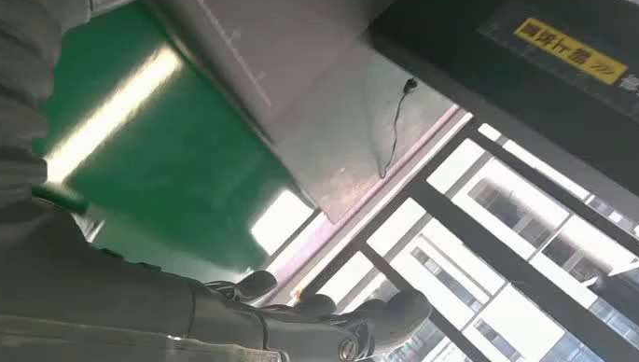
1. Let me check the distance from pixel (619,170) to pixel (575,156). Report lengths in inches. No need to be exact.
1
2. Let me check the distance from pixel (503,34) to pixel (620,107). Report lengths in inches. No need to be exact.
4
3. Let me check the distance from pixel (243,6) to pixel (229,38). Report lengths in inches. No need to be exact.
1
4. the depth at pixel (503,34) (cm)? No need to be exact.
34
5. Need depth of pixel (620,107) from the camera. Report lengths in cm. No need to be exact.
29
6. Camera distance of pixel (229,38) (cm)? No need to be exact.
28
